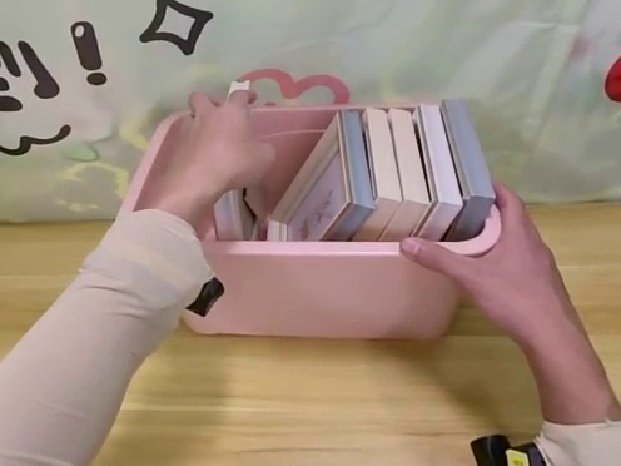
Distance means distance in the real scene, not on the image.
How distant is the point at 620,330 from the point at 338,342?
0.26m

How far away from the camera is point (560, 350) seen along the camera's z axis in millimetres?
407

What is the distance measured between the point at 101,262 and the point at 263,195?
0.34 m

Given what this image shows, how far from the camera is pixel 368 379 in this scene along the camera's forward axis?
1.880 feet

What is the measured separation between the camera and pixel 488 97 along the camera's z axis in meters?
0.59

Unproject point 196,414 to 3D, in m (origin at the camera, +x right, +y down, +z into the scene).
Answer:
(-0.102, 0.176, 0.551)

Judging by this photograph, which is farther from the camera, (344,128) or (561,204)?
(561,204)

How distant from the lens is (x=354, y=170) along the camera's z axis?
0.52 m

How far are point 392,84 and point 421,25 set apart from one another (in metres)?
0.08

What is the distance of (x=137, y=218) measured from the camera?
14.24 inches

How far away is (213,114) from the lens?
1.520 feet

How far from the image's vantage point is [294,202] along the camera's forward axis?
0.65 m

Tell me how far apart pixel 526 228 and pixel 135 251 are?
292 mm

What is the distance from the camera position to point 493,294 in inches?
16.75

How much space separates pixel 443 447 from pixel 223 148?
329 millimetres

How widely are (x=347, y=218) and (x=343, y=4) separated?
21.5 centimetres

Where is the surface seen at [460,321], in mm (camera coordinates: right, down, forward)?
(143, 91, 597)

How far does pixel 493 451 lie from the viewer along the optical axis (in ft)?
1.47

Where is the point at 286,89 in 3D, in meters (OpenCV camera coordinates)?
(-0.025, -0.167, 0.600)

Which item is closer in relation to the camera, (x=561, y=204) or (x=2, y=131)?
(x=2, y=131)
